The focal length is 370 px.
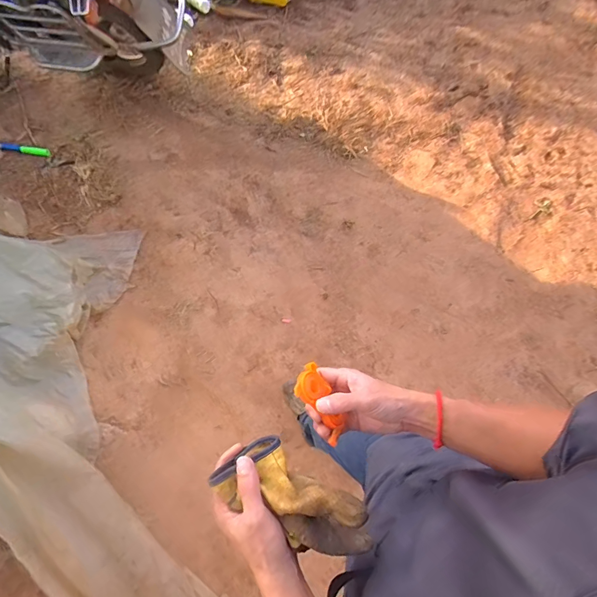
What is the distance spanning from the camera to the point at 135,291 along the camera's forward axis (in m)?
1.605

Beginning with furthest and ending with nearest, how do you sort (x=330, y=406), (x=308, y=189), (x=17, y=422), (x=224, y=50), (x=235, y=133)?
(x=224, y=50) > (x=235, y=133) > (x=308, y=189) > (x=17, y=422) > (x=330, y=406)

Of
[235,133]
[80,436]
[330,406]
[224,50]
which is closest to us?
[330,406]

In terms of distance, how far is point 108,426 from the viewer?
1317 mm

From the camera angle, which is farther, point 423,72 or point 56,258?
point 423,72

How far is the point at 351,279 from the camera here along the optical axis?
159.7 centimetres

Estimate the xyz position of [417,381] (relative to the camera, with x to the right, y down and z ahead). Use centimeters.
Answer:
(46.0, 32.0, 142.3)

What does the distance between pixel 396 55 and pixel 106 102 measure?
1804 millimetres

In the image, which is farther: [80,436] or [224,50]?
[224,50]

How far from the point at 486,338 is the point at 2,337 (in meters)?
1.838

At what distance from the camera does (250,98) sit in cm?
217.0

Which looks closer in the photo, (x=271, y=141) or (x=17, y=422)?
(x=17, y=422)

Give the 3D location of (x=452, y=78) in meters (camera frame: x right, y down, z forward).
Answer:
(0.981, -1.398, 2.342)

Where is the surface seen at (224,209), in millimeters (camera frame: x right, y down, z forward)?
(-358, -431, 1793)

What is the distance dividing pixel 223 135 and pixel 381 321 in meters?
1.330

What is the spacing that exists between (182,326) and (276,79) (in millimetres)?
1643

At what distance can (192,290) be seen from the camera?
1.614 m

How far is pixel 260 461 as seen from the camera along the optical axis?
398 millimetres

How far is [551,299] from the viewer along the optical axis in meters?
1.577

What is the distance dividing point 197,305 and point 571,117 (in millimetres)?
2320

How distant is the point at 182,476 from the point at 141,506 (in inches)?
6.13

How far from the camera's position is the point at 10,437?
105.6cm

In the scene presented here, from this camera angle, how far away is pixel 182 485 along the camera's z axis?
127.6 cm
